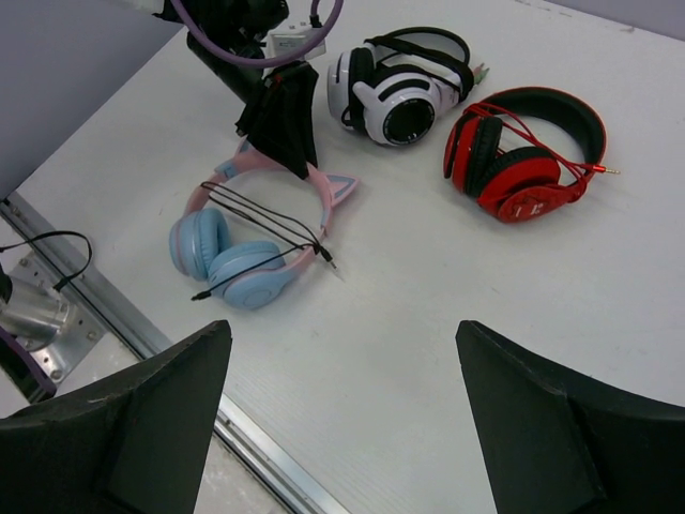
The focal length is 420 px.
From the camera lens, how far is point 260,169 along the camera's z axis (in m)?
0.584

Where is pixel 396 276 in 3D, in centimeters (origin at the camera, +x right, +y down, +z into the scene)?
(5.6, 1.9, 48.6)

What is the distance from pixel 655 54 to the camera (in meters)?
0.531

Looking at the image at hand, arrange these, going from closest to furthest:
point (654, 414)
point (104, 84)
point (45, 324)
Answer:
point (654, 414) < point (45, 324) < point (104, 84)

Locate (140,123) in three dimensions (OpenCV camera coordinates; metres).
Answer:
(-0.332, -0.218, 0.668)

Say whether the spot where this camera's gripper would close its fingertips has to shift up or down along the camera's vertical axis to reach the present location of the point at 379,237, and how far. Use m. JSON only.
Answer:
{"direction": "up", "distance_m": 0.051}

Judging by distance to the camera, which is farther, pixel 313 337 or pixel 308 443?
pixel 313 337

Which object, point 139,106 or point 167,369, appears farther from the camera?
point 139,106

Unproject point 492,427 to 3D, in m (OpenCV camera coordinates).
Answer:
(0.040, 0.046, 0.114)

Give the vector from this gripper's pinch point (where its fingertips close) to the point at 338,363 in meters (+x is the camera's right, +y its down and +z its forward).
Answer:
(-0.008, 0.090, 0.313)

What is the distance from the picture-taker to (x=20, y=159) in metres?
0.693

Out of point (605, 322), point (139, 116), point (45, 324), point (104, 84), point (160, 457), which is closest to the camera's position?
point (160, 457)

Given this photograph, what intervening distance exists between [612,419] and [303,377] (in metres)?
0.423

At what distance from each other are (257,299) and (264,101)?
221 millimetres

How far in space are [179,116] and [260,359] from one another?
41.7 cm

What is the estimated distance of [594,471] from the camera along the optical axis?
68mm

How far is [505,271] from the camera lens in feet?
1.519

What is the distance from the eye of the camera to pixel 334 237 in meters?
0.522

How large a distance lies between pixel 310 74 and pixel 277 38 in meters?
0.071

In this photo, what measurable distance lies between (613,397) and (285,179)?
0.527 m

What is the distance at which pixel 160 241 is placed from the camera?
57.3 cm

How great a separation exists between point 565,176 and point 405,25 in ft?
1.149

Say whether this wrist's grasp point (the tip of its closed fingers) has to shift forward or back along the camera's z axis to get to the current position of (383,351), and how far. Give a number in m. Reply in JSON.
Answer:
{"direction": "forward", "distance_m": 0.308}

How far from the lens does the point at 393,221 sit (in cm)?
51.4

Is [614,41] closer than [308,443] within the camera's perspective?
No

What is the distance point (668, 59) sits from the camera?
0.525 m

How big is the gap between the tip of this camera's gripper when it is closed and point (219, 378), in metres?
0.044
